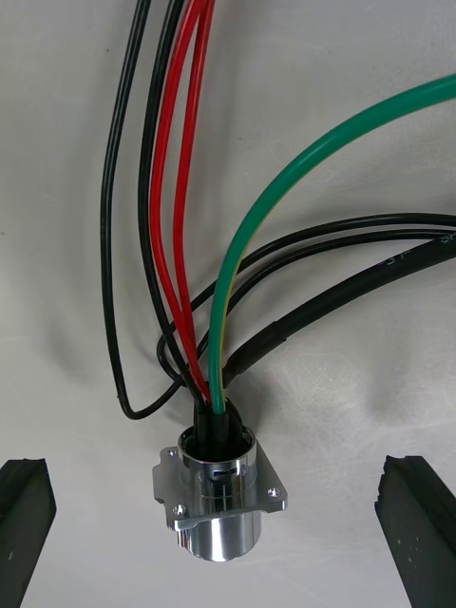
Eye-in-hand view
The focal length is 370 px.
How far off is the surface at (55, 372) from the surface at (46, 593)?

15.9 cm

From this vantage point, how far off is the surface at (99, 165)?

8.0 cm

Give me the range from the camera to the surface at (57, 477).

13.7 cm

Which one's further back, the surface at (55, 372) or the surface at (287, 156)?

the surface at (55, 372)

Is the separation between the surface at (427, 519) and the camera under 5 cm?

no

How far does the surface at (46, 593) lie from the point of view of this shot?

19.2 cm

